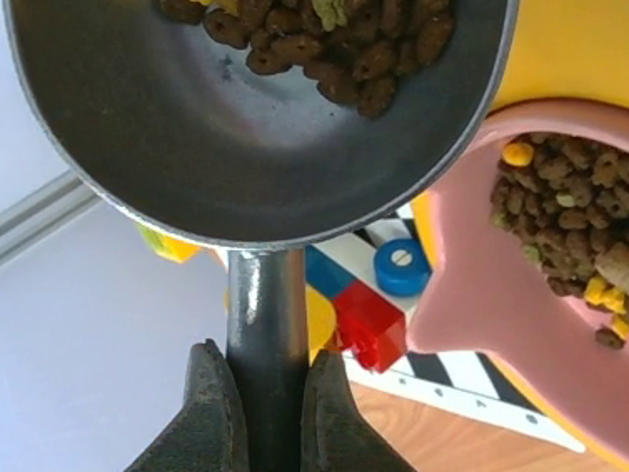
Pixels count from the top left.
> Find the depth of the surface at x=124, y=197.
[A] 11.2cm
[B] 7.3cm
[C] 4.7cm
[A] 11.2cm
> Find the depth of the surface at x=431, y=170.
[A] 10.6cm
[B] 3.8cm
[C] 6.3cm
[D] 2.3cm
[A] 10.6cm
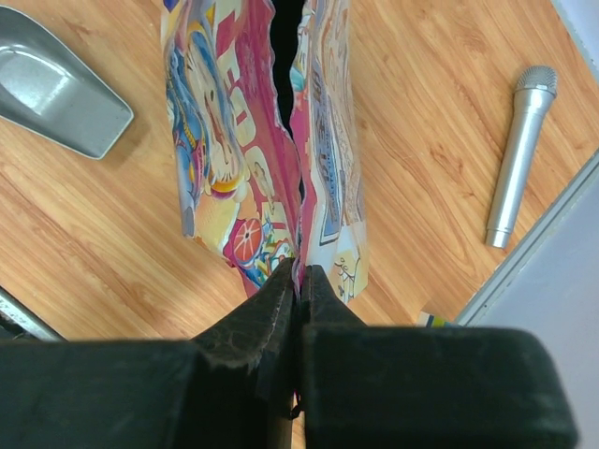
> Find the depth of the surface at x=47, y=33.
[A] 33.3cm
[B] 16.2cm
[A] 33.3cm
> Find the depth of the surface at x=492, y=270.
[A] 51.7cm
[B] 102.6cm
[C] 203.3cm
[D] 26.1cm
[A] 51.7cm
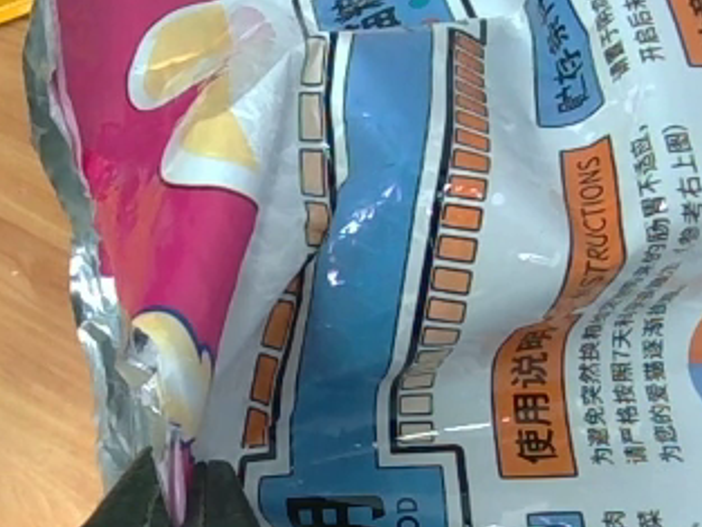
> Find the depth of the surface at x=418, y=202.
[A] 28.1cm
[B] 14.7cm
[C] 53.6cm
[D] 102.4cm
[B] 14.7cm
> Find the depth of the surface at x=131, y=162.
[A] 9.6cm
[B] 5.5cm
[C] 3.2cm
[D] 16.6cm
[D] 16.6cm
